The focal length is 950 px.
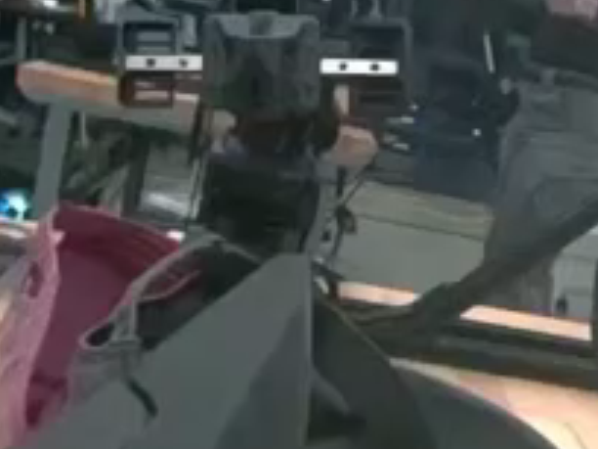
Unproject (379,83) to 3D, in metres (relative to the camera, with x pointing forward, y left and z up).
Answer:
(0.594, -0.051, 0.089)

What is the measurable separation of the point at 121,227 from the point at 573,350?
40.6cm

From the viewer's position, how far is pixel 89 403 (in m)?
0.071

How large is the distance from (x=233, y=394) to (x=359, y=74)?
0.530 meters

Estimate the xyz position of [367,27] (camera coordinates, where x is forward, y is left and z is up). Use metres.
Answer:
(0.601, -0.044, 0.126)

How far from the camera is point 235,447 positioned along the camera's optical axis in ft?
0.234

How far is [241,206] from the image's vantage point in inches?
22.49

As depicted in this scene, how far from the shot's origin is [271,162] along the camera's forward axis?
567 mm

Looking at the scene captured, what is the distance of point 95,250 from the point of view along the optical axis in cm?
68.1

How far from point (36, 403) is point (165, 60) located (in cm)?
21.7

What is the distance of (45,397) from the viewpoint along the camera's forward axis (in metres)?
0.575

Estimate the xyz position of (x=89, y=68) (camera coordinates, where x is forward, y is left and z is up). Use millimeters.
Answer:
(2144, 466, 350)

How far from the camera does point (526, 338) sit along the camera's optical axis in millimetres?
834

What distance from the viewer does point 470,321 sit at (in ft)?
2.751

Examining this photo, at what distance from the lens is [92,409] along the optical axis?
71 mm
